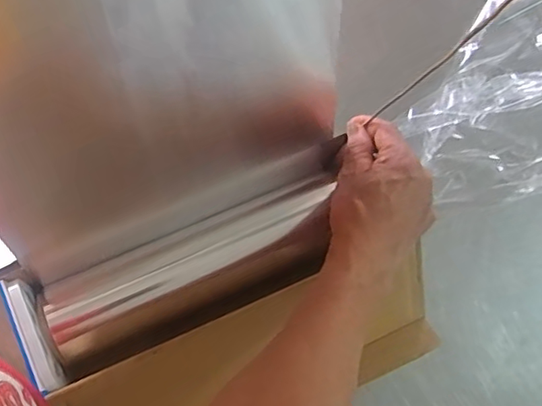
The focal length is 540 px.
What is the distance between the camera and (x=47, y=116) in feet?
1.111

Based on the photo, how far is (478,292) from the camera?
0.607 m

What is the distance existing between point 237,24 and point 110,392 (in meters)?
0.301

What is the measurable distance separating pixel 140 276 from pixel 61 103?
0.631ft

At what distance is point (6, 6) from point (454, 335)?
50.9cm

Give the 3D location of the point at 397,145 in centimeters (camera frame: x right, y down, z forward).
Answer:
(10.1, -4.7, 45.9)

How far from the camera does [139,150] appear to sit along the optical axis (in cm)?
39.8

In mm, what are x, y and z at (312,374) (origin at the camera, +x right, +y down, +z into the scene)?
(24, 108, 342)

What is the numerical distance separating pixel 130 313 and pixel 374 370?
23.2cm

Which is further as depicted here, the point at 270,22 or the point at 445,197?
the point at 445,197

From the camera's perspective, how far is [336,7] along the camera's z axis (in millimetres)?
381

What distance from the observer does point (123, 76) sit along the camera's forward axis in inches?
13.78

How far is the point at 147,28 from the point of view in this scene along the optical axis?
1.106ft

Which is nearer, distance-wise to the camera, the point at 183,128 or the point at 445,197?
the point at 183,128

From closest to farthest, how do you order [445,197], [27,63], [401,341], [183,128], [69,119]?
1. [27,63]
2. [69,119]
3. [183,128]
4. [401,341]
5. [445,197]

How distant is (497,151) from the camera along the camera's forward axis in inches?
25.09

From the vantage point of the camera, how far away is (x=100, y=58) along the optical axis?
333 mm

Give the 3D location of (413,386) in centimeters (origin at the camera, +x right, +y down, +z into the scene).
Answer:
(13.8, 18.2, 55.6)

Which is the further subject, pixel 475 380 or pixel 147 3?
pixel 475 380

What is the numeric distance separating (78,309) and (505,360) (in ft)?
1.395

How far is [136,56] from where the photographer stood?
0.346m

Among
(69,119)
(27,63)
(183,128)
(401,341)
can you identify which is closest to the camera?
(27,63)
